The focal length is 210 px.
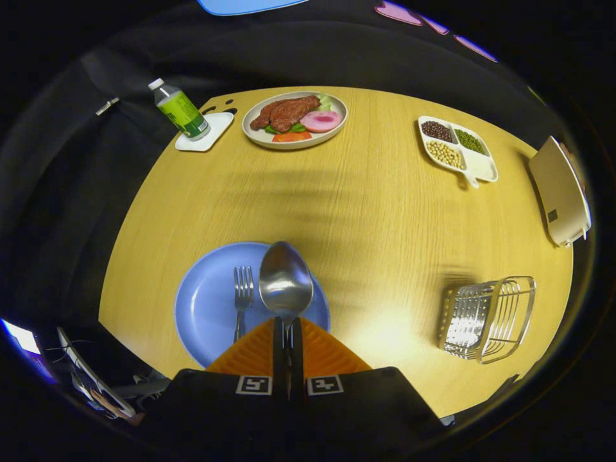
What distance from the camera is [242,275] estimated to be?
25.3cm

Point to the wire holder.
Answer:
(487, 317)

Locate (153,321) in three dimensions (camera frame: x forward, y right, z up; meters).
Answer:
(0.245, -0.252, -0.170)

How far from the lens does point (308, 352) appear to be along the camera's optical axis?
0.091 m

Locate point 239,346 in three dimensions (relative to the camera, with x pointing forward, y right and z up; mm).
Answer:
(94, -36, -72)

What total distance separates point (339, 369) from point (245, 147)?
0.421m

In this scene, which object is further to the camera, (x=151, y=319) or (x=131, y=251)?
(x=131, y=251)

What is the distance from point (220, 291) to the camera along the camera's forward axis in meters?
0.247

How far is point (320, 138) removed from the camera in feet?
1.061

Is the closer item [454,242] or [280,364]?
[280,364]

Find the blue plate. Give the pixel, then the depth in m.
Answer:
[208,301], 0.242 m

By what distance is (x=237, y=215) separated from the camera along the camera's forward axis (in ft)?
1.002

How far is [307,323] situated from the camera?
0.126 metres

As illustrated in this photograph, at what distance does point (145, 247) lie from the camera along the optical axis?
1.007 ft

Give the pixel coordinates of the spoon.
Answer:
[285,282]

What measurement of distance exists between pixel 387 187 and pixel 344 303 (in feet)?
0.632

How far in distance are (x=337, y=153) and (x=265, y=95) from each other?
0.369 meters

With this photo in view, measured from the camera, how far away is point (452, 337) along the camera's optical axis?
170mm

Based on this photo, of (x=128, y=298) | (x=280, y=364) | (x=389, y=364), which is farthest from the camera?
(x=128, y=298)

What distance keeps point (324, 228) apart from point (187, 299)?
0.712 feet
